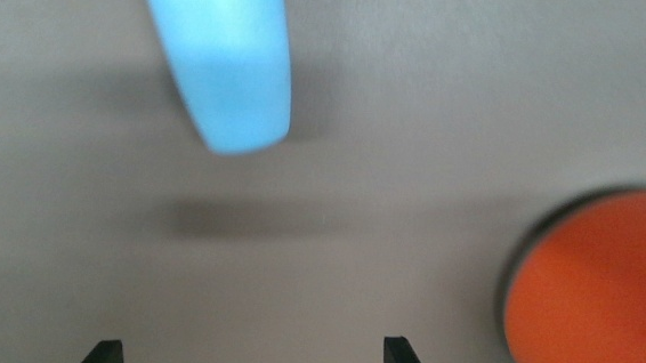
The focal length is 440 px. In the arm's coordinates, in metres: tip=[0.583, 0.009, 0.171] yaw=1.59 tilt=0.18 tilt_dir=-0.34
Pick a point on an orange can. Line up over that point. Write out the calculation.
Orange can: pixel (573, 293)
Going straight down, the gripper lands at: (280, 201)
Offset right in the picture ~ 0.180 m
Offset up in the picture ~ -0.036 m
Picture right, in the arm's axes = (cos(yaw), sin(yaw)) = (cos(1.59), sin(1.59)) = (-0.019, 1.000)
Picture up, in the arm's axes = (-sin(yaw), cos(yaw)) = (-1.000, -0.019)
Move = offset right * picture right + offset up * picture up = 0.180 * (-0.019, 1.000) + (-0.036) * (-1.000, -0.019) = (0.033, 0.181) m
New position = tip + move = (0.583, 0.009) + (0.033, 0.181) = (0.616, 0.190) m
Length of the move = sqrt(0.033**2 + 0.181**2) = 0.184 m
Lined up before the move (within 0.02 m)? 0.184 >= 0.02, so no
